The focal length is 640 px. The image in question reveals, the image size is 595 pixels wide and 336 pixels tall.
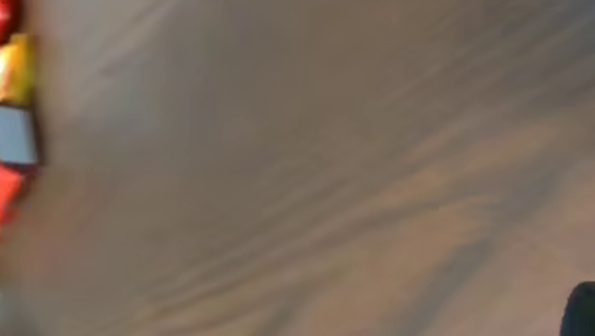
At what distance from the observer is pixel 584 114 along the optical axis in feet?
0.572

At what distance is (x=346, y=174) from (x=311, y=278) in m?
0.041

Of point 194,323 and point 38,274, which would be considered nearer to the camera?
point 194,323

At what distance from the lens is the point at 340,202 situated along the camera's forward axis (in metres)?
0.235

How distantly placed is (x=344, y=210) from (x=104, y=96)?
21.7 cm

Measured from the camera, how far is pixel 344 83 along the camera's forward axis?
240mm

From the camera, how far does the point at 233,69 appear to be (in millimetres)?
293

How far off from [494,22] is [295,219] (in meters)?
0.105

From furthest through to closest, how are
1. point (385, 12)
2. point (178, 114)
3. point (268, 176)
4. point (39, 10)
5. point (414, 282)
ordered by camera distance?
point (39, 10), point (178, 114), point (268, 176), point (385, 12), point (414, 282)

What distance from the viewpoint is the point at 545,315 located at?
0.584 feet

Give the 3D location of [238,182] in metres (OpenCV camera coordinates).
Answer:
(-0.026, 0.006, 0.280)

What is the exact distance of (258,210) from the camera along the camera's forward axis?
26.8 centimetres

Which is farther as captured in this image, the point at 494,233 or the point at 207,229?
the point at 207,229

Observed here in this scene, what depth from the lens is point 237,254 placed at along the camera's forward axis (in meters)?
0.275

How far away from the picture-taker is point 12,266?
1.529 ft

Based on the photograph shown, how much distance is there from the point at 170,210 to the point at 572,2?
0.209 m

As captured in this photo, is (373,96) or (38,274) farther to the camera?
(38,274)

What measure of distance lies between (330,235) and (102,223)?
7.23 inches

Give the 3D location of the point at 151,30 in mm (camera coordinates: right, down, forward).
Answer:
(-85, -79, 355)

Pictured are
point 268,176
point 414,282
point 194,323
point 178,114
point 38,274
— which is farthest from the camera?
point 38,274

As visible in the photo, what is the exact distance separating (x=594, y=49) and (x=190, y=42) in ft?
0.671

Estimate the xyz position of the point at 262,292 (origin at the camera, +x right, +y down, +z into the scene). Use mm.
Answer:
(-15, 49, 261)

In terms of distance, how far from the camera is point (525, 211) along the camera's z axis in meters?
0.184
